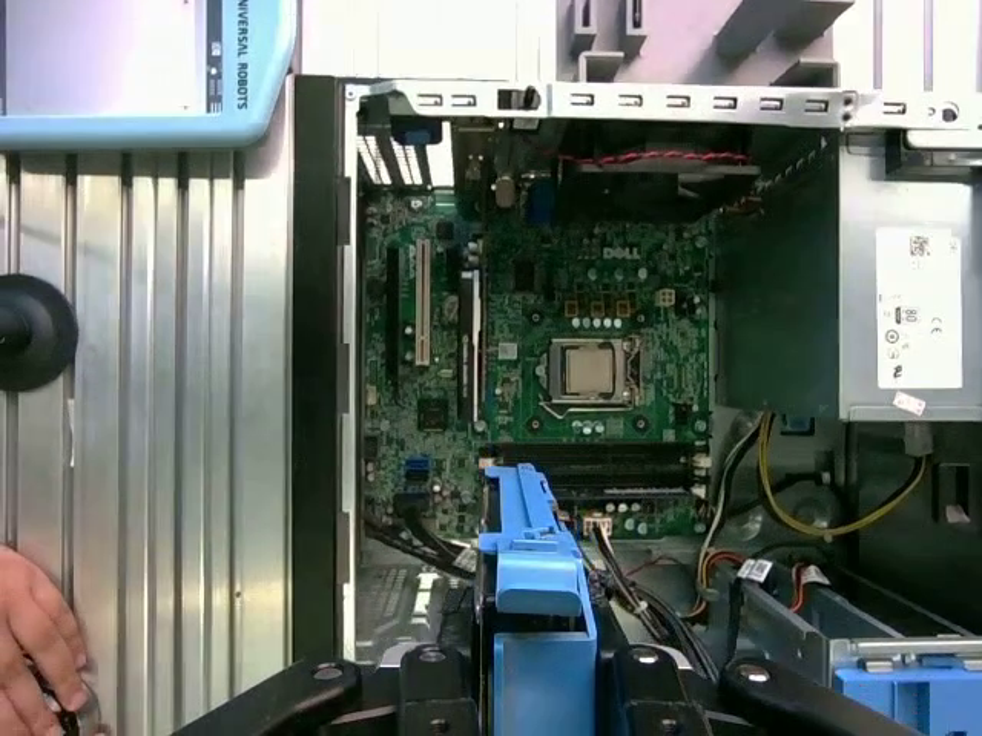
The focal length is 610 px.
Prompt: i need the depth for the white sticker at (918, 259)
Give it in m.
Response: Around 0.294 metres.

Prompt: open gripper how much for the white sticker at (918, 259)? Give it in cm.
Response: Looks like 4.1 centimetres.

